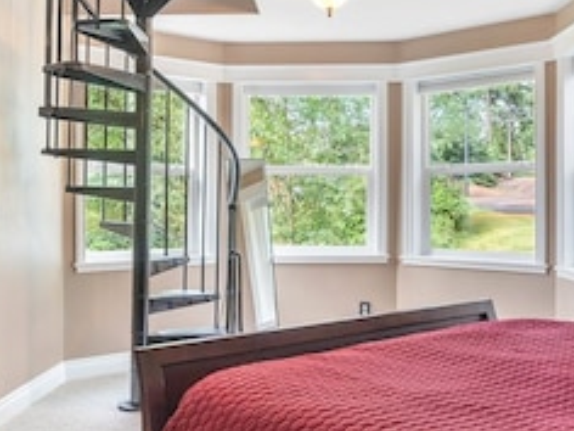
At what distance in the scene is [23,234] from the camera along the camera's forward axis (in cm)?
448

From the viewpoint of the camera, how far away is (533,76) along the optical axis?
5307mm

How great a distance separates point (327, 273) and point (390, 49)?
5.56ft

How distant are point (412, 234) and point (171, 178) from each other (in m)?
1.78

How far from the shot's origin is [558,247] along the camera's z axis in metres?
5.15

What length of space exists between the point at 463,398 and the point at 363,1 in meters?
3.14

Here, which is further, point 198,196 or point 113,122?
point 198,196

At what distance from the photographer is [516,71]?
542cm

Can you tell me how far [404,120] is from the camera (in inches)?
236

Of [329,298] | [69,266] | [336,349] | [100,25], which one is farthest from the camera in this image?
[329,298]

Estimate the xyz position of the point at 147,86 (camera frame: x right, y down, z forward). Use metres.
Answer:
(-0.74, -0.68, 4.40)

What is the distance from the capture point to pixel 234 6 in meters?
5.14

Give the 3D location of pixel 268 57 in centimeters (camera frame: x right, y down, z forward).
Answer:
(-13, -115, 605)

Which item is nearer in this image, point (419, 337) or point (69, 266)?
point (419, 337)

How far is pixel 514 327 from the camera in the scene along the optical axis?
3.23 meters

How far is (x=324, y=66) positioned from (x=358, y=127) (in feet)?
1.68

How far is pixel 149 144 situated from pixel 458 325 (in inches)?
75.1

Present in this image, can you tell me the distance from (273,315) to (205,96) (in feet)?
5.45

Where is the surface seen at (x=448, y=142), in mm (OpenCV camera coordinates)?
(1140, -517, 5877)

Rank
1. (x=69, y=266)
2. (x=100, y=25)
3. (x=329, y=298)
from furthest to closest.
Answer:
(x=329, y=298)
(x=69, y=266)
(x=100, y=25)

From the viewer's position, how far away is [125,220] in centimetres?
478

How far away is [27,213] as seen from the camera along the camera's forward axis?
455 cm

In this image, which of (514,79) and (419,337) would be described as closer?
(419,337)
